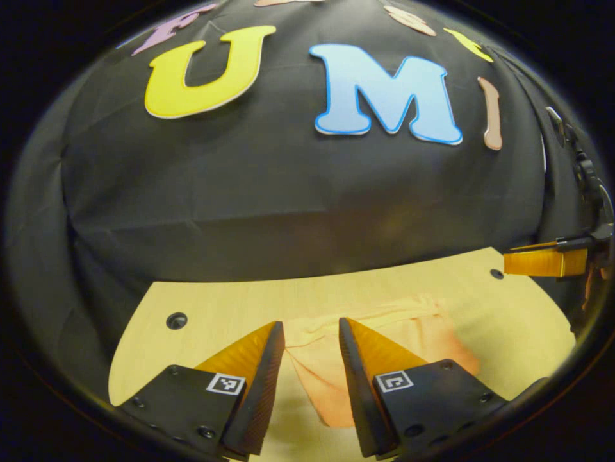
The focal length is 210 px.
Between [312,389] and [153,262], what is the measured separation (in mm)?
548

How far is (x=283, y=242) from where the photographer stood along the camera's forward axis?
1.567 ft

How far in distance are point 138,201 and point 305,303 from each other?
514mm

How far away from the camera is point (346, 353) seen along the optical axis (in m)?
0.099

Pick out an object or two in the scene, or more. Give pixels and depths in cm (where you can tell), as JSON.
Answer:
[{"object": "black wall", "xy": [284, 212], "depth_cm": 44.7}, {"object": "table", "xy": [207, 308], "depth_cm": 40.4}, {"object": "orange shirt", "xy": [386, 333]}]

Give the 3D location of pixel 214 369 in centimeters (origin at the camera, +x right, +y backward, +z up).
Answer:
(-4.7, -7.2, -7.7)

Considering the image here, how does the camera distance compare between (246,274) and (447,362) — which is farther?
(246,274)

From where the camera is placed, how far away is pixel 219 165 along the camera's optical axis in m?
0.391

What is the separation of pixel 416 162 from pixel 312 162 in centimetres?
24.6

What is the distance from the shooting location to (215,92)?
0.317 meters

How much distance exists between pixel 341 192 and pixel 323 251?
0.169 m

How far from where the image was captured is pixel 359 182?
437mm

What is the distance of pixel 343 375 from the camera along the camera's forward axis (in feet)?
0.798

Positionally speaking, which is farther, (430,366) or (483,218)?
(483,218)

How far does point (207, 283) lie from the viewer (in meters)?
0.491

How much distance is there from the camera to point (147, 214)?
0.412 m

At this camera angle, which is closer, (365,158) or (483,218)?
(365,158)

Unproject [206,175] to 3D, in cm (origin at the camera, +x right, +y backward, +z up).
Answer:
(-22.1, -39.6, 13.9)
